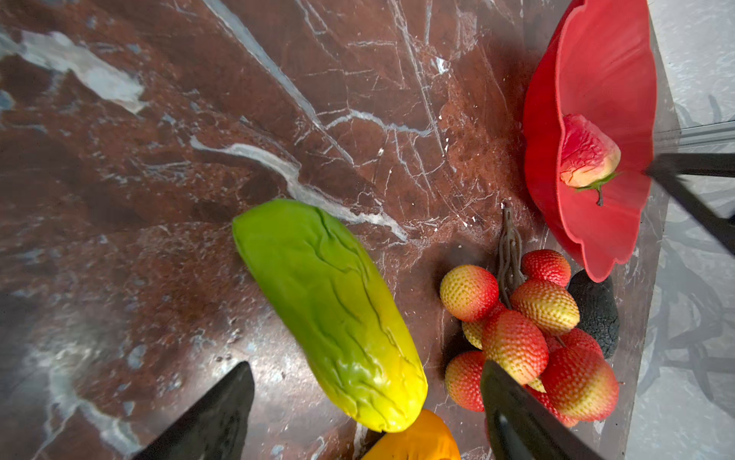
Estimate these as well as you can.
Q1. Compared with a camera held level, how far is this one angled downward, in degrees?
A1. approximately 57°

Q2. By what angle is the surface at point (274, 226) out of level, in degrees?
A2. approximately 33°

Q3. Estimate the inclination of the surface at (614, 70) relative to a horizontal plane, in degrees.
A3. approximately 48°

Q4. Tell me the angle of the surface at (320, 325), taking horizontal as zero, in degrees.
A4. approximately 24°

